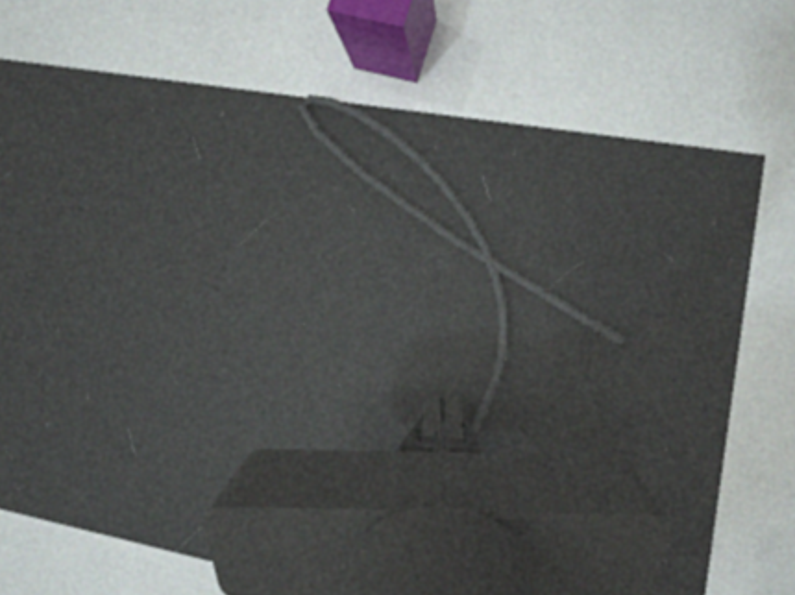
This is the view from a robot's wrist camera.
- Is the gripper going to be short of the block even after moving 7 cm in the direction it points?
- no
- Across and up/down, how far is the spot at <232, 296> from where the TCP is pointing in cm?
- It needs 11.4 cm to the left and 4.4 cm up.
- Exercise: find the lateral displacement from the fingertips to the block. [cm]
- Best guess: 2.5 cm to the left.
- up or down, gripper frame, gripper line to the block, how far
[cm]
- Around 17.3 cm up, I think.
